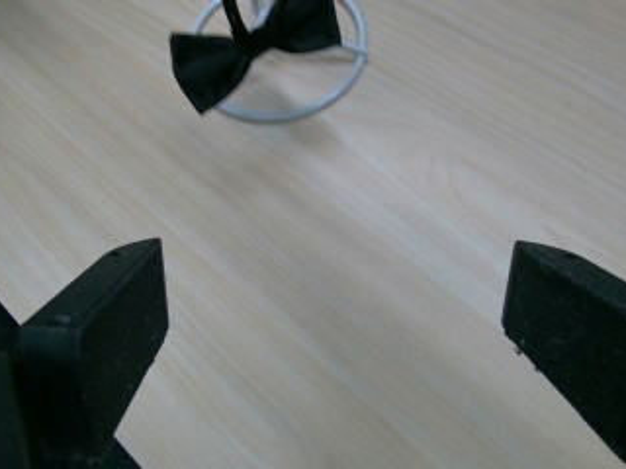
Question: How far does pixel (533, 225) lie from the point of view of this shot, in m? Leave out the unit.
Answer: 0.264

Question: Camera-to-pixel (53, 92) range, in m? Leave out the unit.
Answer: 0.321

Question: Camera distance of pixel (617, 172), in m? Leave out the unit.
Answer: 0.273

Question: Distance of pixel (617, 172) relative to pixel (554, 92), in m? Leave out the unit.
Answer: 0.067

Question: distance from camera to pixel (423, 63), in m? Leave out the unit.
Answer: 0.309

